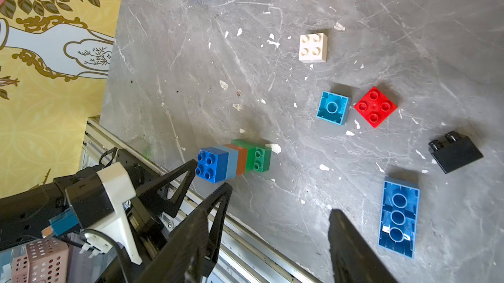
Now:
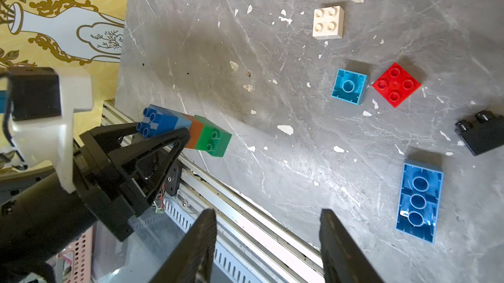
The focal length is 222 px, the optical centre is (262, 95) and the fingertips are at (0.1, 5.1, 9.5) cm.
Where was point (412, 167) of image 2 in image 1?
[392, 184]
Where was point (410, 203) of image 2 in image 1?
[391, 220]
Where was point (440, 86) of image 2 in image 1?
[414, 109]
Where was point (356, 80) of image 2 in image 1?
[339, 101]
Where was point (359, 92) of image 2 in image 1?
[342, 113]
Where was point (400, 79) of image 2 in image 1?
[378, 102]
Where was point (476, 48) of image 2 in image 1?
[444, 75]
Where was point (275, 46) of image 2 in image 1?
[263, 68]
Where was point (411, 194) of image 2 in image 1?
[392, 211]
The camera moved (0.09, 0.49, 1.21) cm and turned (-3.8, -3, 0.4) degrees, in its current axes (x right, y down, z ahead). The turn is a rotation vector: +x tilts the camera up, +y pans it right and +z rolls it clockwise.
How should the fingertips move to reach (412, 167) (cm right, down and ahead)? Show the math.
Match in image 1: (392, 184)
Lens distortion: small
With the camera's turn undone = (392, 184) rotated by (3.8, 3, -0.4) degrees = (405, 169)
Shift in x = 405 - 412 = -7 px, too small to triangulate
Depth by eye: about 22.1 cm
Right of the camera: about 14.9 cm
Down from the camera: about 6.7 cm
Offset = (right, down, depth) - fingertips = (14.9, 6.7, 22.1) - (0.1, 5.1, 9.5) = (14.8, 1.6, 12.6) cm
Between the fingers? no
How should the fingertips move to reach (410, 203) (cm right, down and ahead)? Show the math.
Match in image 1: (391, 220)
Lens distortion: small
With the camera's turn undone = (391, 220) rotated by (3.8, 3, -0.4) degrees = (403, 204)
Shift in x = 403 - 410 = -7 px, too small to triangulate
Depth by eye: about 21.5 cm
Right of the camera: about 14.4 cm
Down from the camera: about 9.8 cm
Offset = (right, down, depth) - fingertips = (14.4, 9.8, 21.5) - (0.1, 5.1, 9.5) = (14.3, 4.7, 12.0) cm
Between the fingers? no
